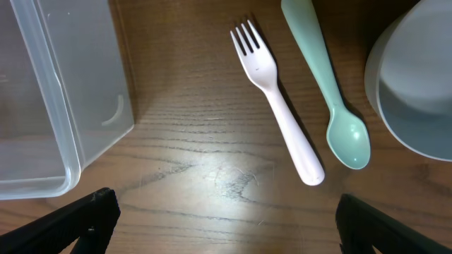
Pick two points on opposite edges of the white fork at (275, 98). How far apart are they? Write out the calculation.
Actual size: about 14.0 cm
Opposite edges: (250, 48), (318, 183)
Size in pixels = sqrt((318 - 250)^2 + (183 - 48)^2) = 151 px
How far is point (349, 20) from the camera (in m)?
0.180
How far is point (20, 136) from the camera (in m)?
0.250
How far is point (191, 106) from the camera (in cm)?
21.6
